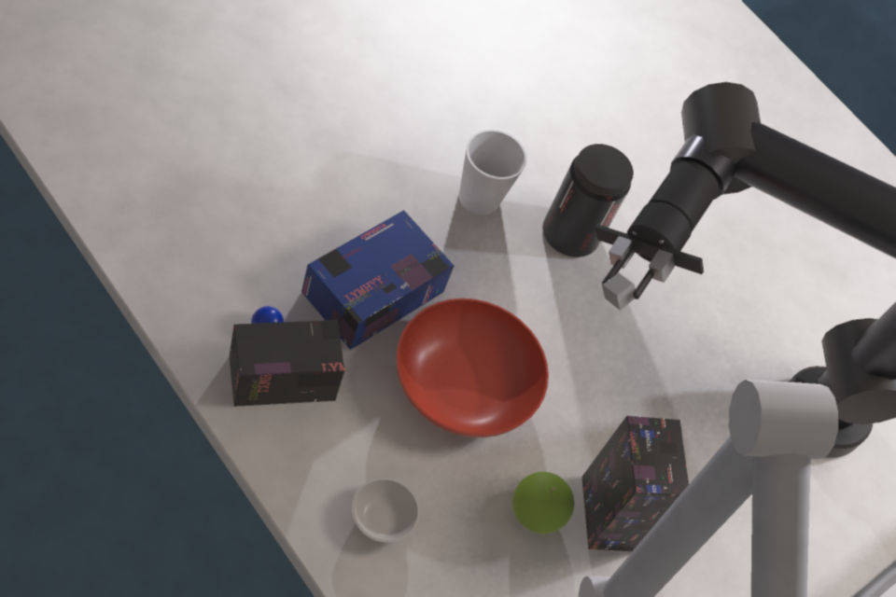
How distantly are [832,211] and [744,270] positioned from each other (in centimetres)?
35.6

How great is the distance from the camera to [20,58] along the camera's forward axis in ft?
5.576

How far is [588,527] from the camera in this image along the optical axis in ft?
4.941

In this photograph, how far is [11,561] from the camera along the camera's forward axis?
7.412 feet

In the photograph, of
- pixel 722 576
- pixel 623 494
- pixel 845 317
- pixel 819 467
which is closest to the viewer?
pixel 623 494

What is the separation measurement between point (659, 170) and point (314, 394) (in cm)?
64.3

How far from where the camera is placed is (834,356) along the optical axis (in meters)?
1.559

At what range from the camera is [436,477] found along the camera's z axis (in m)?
1.507

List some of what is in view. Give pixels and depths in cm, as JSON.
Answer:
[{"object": "bowl", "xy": [471, 367], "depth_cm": 159.2}, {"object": "cube", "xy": [619, 291], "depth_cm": 140.0}]

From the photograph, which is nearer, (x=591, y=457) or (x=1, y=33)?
(x=591, y=457)

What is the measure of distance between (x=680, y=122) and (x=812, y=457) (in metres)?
0.984

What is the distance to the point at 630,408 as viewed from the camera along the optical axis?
1616 millimetres

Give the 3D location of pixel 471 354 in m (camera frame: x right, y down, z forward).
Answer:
(0.030, 0.070, 1.603)

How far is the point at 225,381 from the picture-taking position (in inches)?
59.61

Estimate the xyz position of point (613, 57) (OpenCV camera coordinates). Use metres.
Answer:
(0.252, -0.366, 1.942)

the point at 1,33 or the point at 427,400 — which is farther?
the point at 1,33

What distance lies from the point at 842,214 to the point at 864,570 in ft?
1.500

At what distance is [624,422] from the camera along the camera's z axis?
4.645ft
